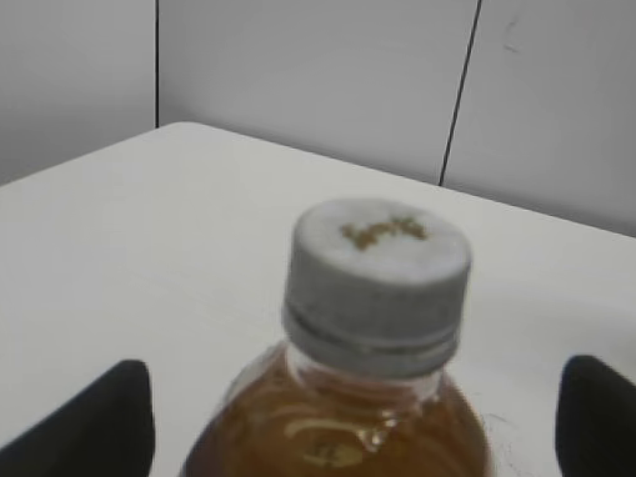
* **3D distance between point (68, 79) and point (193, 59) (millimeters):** 148
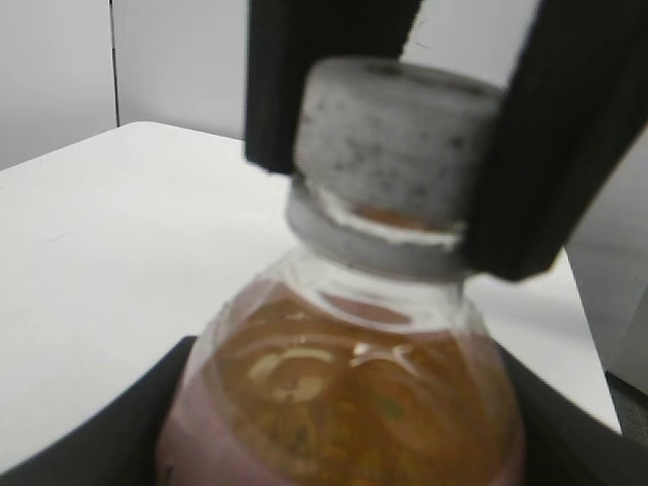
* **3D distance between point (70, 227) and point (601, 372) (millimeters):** 438
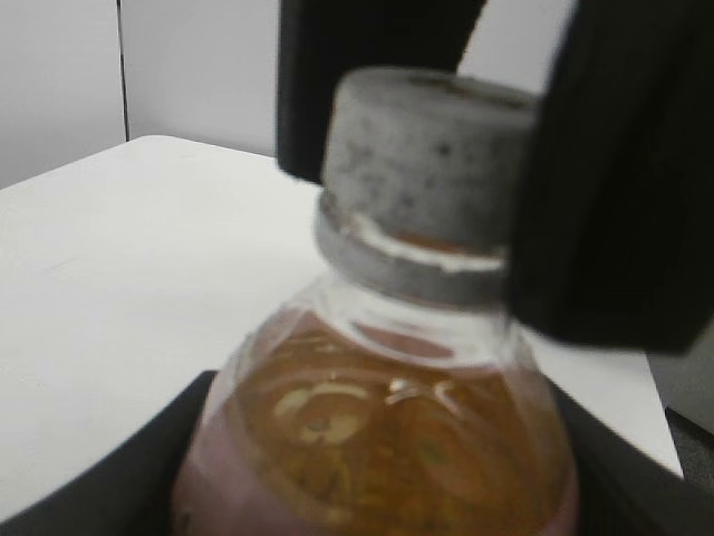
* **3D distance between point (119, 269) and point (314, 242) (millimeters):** 165
